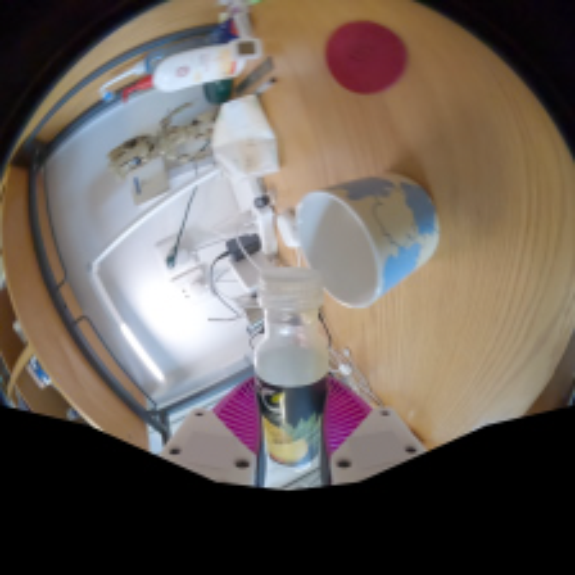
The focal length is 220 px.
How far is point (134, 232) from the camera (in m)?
0.404
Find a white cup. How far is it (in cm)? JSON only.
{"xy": [358, 219], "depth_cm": 10.4}
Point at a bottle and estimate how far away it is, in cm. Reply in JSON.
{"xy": [291, 368], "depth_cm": 10.3}
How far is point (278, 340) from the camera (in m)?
0.106
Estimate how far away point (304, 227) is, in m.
0.164
